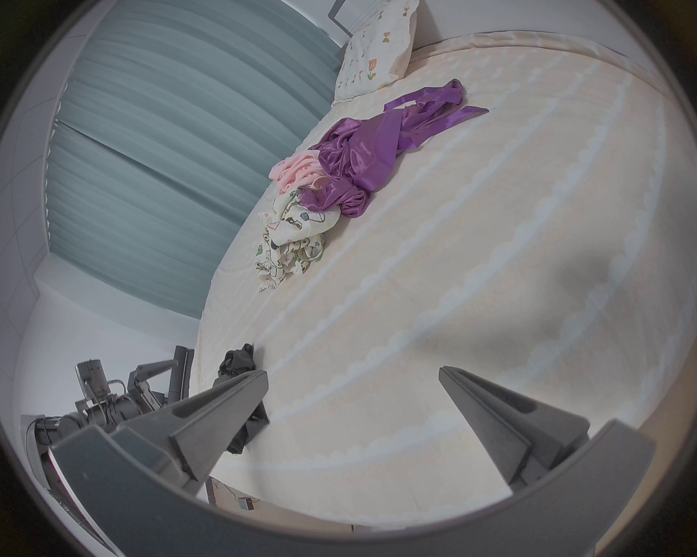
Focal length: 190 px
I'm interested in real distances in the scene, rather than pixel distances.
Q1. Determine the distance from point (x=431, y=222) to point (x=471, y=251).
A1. 6 cm.

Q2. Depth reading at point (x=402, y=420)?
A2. 13 cm.

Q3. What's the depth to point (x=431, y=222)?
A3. 19 cm.

